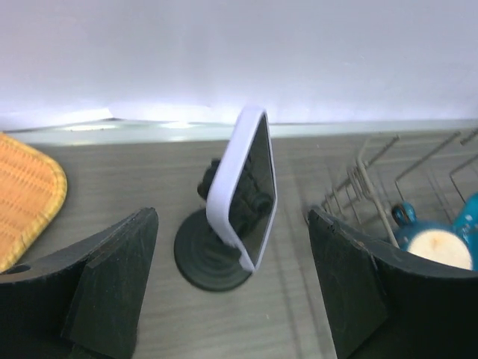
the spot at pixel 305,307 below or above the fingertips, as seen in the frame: Below
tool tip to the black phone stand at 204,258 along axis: 78 millimetres
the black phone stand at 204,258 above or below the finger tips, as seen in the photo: Below
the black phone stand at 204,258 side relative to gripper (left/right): Left
